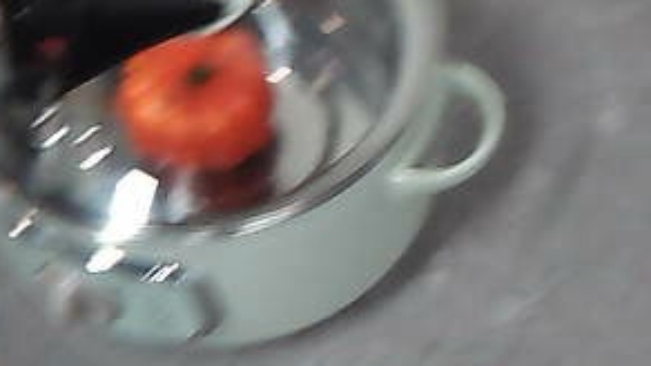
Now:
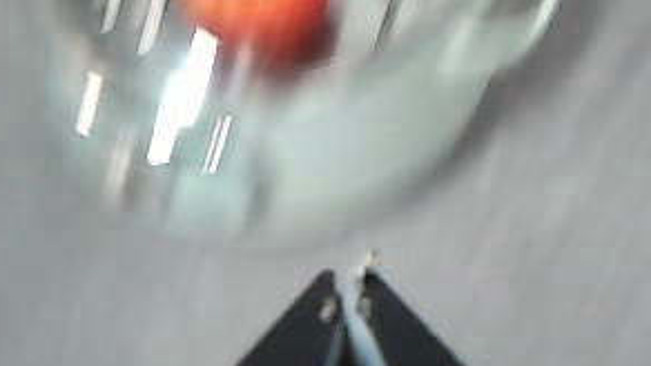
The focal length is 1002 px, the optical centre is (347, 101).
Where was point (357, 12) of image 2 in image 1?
[298, 139]
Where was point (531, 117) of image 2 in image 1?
[471, 241]
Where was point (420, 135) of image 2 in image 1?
[364, 264]
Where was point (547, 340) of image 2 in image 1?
out of view
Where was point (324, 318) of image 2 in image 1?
on the gripper
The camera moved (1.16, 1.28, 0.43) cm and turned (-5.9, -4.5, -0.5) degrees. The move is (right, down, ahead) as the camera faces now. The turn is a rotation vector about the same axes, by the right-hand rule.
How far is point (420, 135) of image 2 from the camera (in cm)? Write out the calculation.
In image 1: (364, 264)
Lens distortion: small
With the camera's turn undone = (364, 264) rotated by (5.9, 4.5, 0.5) degrees = (441, 160)
Shift in y = 160 - 135 = 25 px
Pixels from centre = 160 - 101 = 59 px
Depth = (focal length · move down - pixels from centre · move ahead) / shift = (1002 · 1.28 - 59 · 0.43) / 25 = (1282.56 - 25.37) / 25 = 1257.19 / 25 = 50.3 cm
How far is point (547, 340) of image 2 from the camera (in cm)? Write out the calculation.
In image 1: out of view, so can't triangulate
Estimated depth ≈ 49.8 cm
